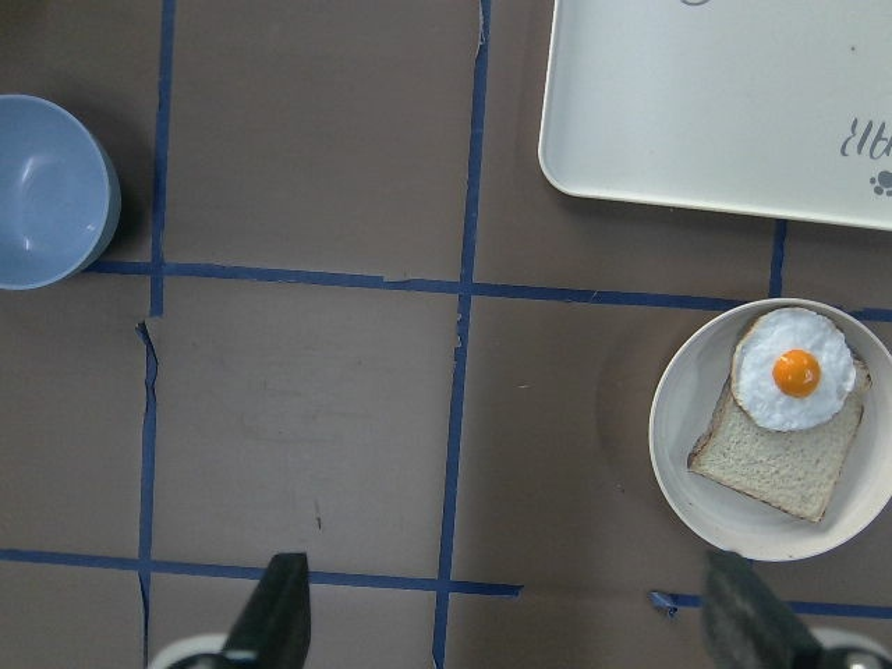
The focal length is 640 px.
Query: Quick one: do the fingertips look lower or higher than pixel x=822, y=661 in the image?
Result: The fingertips are higher in the image.
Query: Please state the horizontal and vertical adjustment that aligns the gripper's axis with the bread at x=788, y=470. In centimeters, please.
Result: Move 24.5 cm right and 7.9 cm down.
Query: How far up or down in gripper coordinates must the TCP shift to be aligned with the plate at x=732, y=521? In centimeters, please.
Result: It's 12.3 cm down.
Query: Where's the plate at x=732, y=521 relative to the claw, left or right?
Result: Right, that's it.
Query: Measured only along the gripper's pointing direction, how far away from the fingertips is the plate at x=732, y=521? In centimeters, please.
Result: Estimated 33.1 cm.
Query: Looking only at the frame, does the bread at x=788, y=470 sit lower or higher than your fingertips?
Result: In the frame, the bread at x=788, y=470 appears higher than the fingertips.
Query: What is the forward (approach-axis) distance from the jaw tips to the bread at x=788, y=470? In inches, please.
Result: It's 12.7 in.
